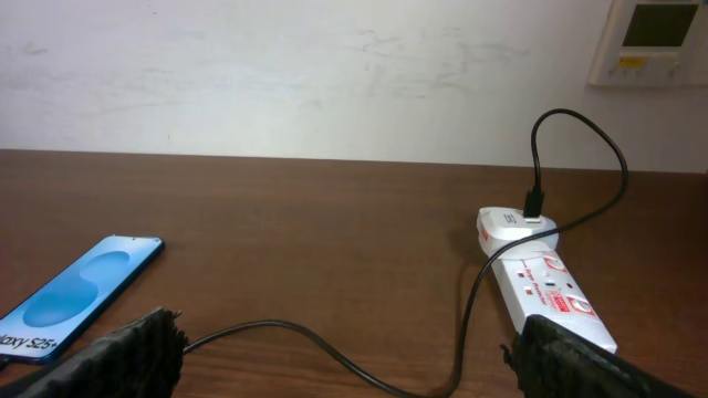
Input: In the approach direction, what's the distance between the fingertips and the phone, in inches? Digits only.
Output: 6.2
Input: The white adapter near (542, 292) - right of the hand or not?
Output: Yes.
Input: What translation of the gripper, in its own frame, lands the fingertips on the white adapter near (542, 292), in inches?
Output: 6.5 to the right / 5.2 down / 7.0 forward
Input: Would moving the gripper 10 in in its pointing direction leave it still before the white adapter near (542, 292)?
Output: No.
